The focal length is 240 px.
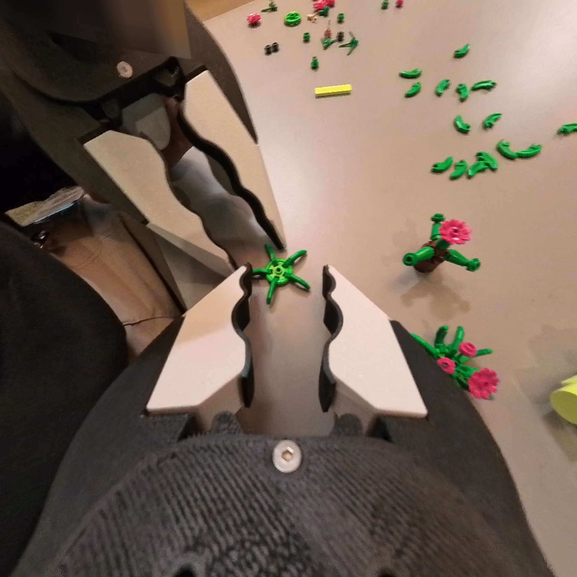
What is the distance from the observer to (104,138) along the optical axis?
0.11 m

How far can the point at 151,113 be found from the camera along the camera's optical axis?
13.4cm

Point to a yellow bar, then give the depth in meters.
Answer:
(333, 90), 0.221 meters

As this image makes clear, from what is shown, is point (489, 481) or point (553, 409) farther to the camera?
point (553, 409)

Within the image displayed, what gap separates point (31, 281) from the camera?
0.15 meters

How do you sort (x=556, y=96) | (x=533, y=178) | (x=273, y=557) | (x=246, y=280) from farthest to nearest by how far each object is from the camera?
(x=556, y=96) > (x=533, y=178) > (x=246, y=280) > (x=273, y=557)

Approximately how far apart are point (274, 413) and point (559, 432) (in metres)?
0.15

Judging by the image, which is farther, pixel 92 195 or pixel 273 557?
pixel 92 195

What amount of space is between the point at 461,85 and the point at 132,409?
316 millimetres

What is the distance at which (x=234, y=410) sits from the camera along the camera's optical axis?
7.3 centimetres

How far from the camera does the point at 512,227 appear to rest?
16.3cm

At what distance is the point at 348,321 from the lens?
0.09 meters

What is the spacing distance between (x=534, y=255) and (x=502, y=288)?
0.109ft

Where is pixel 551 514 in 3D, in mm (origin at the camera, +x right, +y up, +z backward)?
(122, -105, -112)

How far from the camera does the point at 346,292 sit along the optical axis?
10.8 centimetres

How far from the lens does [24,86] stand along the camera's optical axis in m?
0.10

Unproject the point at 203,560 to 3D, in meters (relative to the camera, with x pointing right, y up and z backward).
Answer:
(-0.013, -0.042, -0.038)

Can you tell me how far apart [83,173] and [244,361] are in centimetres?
11.6
